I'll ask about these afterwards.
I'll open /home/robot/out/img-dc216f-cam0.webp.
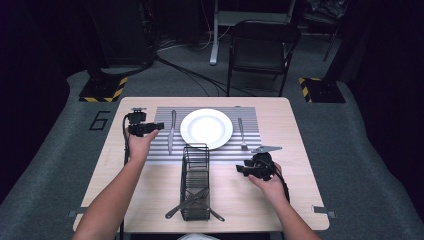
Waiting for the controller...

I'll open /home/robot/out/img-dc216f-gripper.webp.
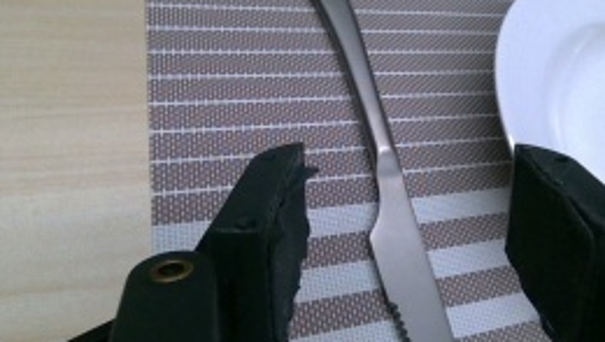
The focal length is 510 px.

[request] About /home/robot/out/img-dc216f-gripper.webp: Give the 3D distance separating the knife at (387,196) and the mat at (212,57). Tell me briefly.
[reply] Roughly 9.4 centimetres.
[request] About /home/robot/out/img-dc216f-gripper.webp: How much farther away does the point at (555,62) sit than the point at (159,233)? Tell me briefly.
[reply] Around 4.2 centimetres deeper.
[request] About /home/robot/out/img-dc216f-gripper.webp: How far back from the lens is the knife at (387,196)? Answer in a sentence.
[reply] That's 20.0 centimetres.
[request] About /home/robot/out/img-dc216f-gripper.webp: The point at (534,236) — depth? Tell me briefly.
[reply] Roughly 8.8 centimetres.
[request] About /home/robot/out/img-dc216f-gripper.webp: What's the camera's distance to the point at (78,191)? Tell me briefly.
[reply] About 18.3 centimetres from the camera.
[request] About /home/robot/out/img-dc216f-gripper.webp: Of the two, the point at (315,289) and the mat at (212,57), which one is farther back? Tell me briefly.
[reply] The mat at (212,57), I'd say.
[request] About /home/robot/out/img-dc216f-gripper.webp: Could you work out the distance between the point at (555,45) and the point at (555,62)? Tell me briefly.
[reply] About 0.8 centimetres apart.
